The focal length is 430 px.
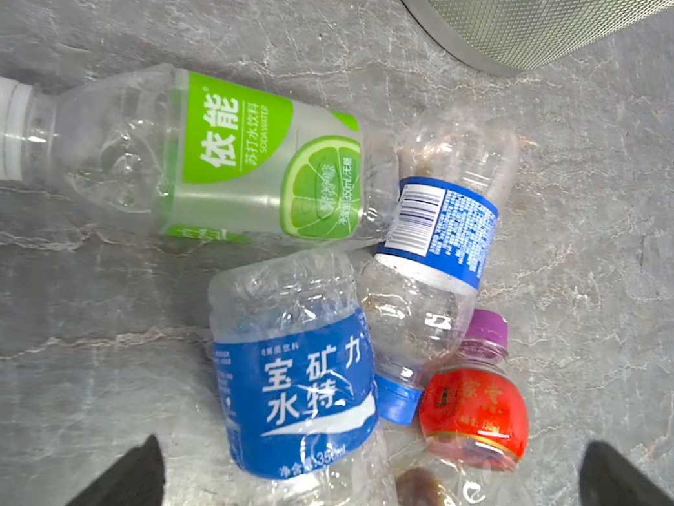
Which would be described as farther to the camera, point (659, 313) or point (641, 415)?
point (659, 313)

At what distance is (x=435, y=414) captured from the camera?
0.233 meters

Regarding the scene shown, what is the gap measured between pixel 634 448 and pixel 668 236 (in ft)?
0.655

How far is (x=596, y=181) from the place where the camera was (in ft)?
1.223

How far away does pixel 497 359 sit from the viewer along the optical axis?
24.9cm

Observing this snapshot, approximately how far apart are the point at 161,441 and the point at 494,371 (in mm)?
167

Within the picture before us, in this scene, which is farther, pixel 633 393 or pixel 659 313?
pixel 659 313

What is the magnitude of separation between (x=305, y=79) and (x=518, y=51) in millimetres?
151

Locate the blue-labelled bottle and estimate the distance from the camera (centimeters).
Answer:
(301, 394), 16.3 centimeters

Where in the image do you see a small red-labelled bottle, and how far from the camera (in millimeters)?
[474, 414], 223 millimeters

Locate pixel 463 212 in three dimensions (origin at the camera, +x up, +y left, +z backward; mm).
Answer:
(19, -63, -212)

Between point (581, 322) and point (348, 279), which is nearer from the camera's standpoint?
point (348, 279)

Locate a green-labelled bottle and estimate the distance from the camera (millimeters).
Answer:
[242, 158], 165 millimeters

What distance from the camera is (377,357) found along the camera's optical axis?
21.9cm

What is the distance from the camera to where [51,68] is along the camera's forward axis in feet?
0.620

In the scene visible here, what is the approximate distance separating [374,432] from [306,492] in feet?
0.114

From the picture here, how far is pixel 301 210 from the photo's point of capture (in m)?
0.176

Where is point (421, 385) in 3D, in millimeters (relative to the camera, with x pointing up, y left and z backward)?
(-63, -44, -226)

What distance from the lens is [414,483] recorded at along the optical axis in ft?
0.751

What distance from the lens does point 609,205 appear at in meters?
0.377
